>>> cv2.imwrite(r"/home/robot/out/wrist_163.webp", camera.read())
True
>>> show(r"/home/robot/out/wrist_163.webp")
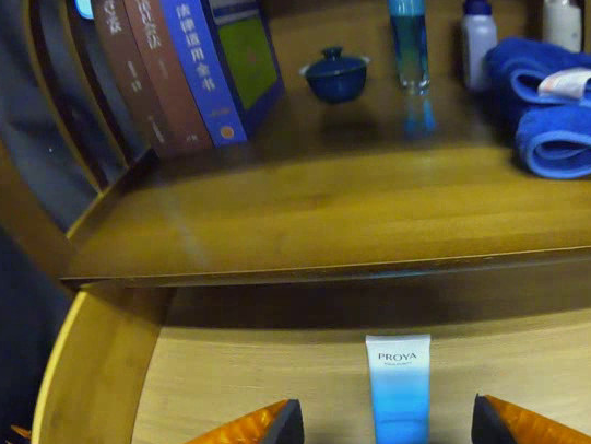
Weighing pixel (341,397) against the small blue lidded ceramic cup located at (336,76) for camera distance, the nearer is pixel (341,397).
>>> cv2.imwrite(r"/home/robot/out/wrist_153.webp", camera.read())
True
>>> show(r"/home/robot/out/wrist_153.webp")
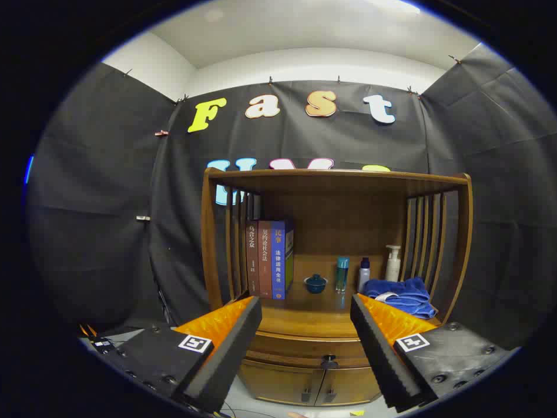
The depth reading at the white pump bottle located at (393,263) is 0.50 m.
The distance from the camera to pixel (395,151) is 1.00 m.
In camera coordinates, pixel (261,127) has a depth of 1.17 m.
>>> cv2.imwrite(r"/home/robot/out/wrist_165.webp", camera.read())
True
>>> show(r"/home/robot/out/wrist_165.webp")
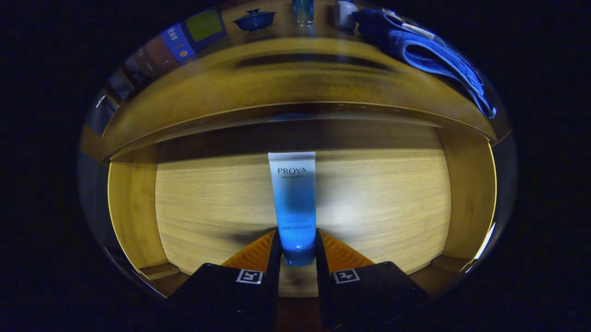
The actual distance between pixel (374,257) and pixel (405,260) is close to 0.06 m.
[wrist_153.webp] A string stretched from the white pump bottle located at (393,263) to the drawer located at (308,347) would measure 0.39 m.
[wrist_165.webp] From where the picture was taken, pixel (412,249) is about 0.13 m away.
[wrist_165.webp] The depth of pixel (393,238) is 0.14 m.
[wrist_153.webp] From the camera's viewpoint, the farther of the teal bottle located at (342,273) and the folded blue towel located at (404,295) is the teal bottle.
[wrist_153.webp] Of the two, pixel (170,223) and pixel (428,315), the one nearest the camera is pixel (428,315).
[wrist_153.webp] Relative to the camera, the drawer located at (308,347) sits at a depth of 0.29 m.
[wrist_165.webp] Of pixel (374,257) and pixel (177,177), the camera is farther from pixel (177,177).
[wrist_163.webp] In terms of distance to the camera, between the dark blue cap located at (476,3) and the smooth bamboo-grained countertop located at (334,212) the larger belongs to the dark blue cap.
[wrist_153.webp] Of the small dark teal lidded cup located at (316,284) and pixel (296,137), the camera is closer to the small dark teal lidded cup located at (316,284).
